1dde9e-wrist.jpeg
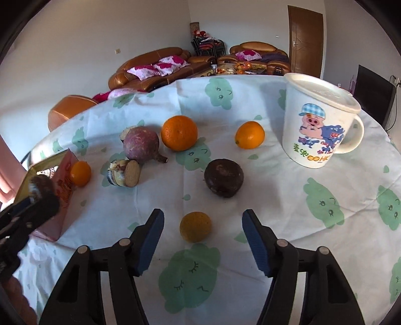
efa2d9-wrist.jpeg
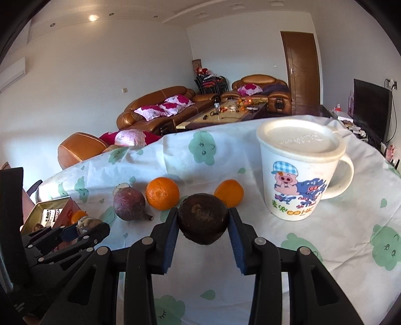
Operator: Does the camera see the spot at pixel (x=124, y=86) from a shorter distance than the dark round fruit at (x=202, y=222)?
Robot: no
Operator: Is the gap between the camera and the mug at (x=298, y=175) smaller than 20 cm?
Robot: yes
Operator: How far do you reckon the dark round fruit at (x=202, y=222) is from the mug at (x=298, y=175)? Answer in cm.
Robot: roughly 8.9 cm
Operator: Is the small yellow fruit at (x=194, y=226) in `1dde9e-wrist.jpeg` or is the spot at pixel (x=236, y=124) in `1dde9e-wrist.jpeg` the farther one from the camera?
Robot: the spot at pixel (x=236, y=124) in `1dde9e-wrist.jpeg`
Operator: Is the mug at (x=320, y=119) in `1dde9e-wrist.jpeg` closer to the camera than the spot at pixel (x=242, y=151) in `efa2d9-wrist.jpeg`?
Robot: yes
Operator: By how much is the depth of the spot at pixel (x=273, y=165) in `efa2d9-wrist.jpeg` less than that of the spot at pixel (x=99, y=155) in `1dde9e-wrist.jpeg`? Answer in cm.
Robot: 10.1 cm
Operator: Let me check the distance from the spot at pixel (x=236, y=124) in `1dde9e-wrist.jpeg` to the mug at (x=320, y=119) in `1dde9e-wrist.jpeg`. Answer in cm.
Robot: roughly 13.6 cm
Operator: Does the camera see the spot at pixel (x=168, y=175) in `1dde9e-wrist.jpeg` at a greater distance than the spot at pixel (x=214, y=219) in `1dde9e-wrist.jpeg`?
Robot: yes
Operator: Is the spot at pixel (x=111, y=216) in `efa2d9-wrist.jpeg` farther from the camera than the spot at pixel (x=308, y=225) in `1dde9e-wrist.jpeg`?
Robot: yes
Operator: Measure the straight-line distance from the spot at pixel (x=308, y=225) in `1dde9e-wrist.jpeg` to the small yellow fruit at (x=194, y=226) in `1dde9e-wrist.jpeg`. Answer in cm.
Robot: roughly 10.8 cm
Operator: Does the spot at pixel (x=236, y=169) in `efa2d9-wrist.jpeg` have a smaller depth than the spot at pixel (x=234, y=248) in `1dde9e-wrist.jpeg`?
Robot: no
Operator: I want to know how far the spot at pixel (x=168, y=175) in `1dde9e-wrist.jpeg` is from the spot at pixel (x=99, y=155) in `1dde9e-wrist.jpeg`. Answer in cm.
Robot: roughly 15.9 cm
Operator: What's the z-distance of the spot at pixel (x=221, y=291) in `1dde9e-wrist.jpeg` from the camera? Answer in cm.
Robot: roughly 9.2 cm
